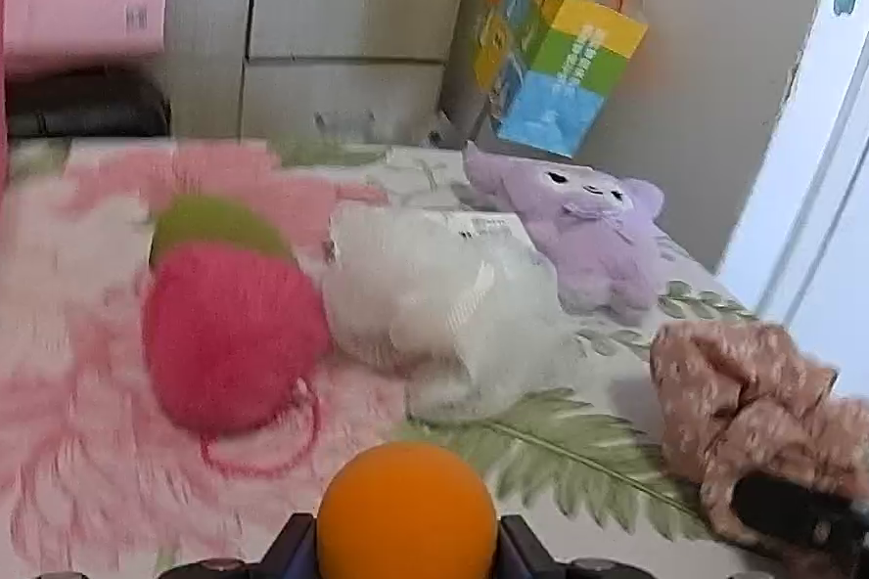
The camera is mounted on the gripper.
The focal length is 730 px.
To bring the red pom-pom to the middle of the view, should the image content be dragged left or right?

right

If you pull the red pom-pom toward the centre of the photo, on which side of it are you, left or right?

right

